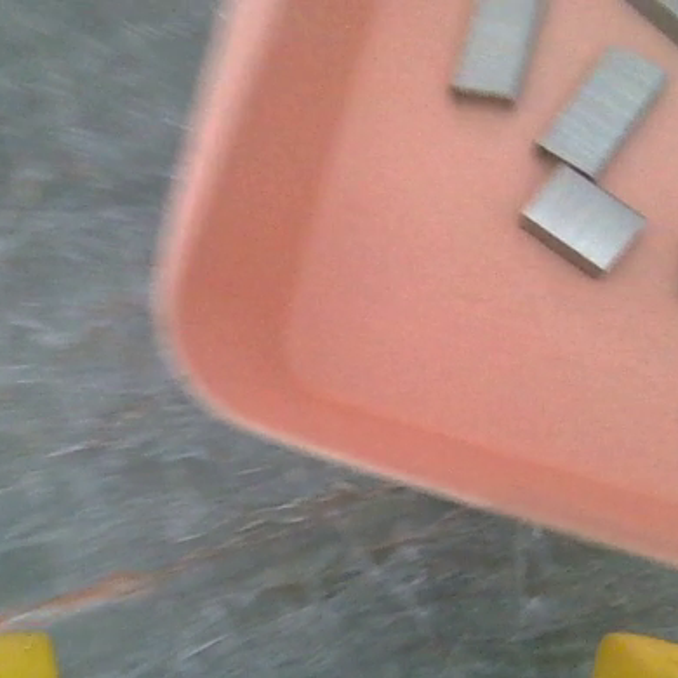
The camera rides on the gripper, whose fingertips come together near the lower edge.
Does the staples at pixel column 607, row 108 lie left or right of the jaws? right
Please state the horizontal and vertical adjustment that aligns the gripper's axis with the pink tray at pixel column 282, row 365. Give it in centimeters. 0.9 centimeters to the left; 2.1 centimeters up
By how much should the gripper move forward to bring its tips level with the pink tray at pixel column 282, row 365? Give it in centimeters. 5.9 centimeters
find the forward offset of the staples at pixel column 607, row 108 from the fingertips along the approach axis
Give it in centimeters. 6.7 centimeters
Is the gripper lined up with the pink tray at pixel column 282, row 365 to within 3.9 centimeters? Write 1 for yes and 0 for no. 1
